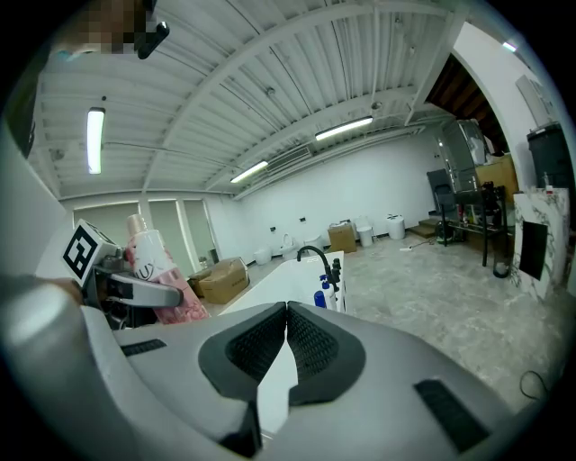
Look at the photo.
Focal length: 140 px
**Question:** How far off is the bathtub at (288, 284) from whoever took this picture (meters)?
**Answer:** 1.486 m

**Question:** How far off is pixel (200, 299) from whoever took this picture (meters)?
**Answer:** 2.452 m

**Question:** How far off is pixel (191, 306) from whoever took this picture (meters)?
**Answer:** 0.163 m

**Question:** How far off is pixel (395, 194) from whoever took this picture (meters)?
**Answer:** 3.013 m

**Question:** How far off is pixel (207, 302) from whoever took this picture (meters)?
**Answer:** 2.299 m

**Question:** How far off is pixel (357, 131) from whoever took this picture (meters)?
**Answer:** 2.894 m

